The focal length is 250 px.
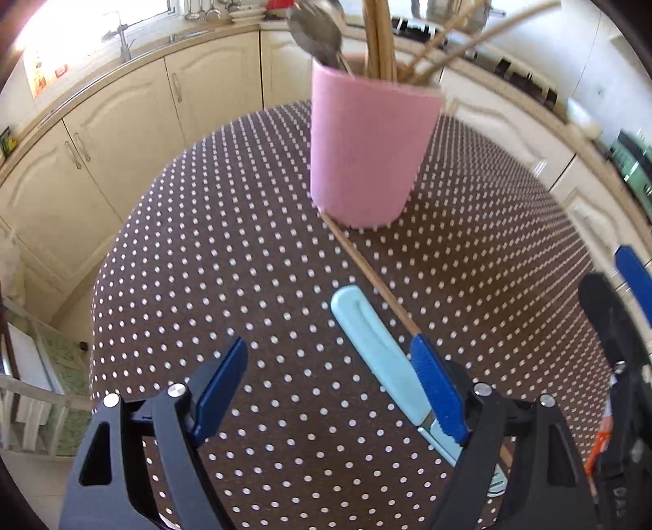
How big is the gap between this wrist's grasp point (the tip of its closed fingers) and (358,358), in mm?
25

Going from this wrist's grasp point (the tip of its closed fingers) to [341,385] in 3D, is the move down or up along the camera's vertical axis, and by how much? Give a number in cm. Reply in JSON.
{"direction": "down", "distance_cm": 2.9}

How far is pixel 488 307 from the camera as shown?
0.523 feet

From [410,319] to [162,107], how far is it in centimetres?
107.9

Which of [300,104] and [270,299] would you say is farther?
[300,104]

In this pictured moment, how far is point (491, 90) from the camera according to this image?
39.5 centimetres

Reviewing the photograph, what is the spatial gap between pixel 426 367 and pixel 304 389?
6.8 cm

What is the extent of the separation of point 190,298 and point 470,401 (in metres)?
0.163

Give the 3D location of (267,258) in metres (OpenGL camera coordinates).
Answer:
(-0.041, 0.010, -0.166)

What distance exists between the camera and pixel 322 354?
0.455ft

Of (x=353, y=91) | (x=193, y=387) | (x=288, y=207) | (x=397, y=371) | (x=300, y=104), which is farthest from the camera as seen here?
(x=300, y=104)

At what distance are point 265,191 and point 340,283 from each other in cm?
10.3

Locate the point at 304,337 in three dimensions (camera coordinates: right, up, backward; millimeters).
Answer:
(-14, -38, -143)

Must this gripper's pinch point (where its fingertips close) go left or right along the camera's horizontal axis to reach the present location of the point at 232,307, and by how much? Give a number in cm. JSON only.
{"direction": "left", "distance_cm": 6.0}

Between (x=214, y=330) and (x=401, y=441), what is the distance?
12.9 centimetres

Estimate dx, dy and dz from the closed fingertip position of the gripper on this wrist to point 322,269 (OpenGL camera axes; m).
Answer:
(-0.003, 0.037, -0.035)

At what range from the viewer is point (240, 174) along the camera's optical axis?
0.680ft

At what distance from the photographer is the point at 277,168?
0.701 ft

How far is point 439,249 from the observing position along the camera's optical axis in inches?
7.14

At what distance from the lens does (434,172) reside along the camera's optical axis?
9.09 inches

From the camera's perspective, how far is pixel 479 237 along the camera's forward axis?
0.192m

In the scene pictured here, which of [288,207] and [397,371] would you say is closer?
[397,371]

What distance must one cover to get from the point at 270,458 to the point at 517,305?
207 mm

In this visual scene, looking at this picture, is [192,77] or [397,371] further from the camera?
[192,77]

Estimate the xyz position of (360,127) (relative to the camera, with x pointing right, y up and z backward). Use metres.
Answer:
(0.017, 0.077, -0.117)

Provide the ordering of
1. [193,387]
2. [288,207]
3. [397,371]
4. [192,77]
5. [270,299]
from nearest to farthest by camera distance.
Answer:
[193,387] < [397,371] < [270,299] < [288,207] < [192,77]

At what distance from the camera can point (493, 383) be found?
0.132m
